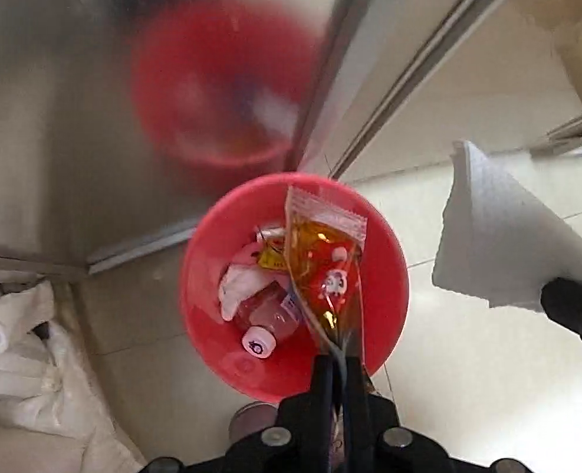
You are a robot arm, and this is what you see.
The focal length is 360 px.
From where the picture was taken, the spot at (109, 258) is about 477 mm away.
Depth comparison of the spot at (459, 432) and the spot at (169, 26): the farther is the spot at (459, 432).
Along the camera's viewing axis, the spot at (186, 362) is 515 mm out.
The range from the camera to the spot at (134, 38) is 116 mm.
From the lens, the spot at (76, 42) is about 102 mm away.
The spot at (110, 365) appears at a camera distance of 500 mm.
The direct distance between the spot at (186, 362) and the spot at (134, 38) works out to 491 mm.
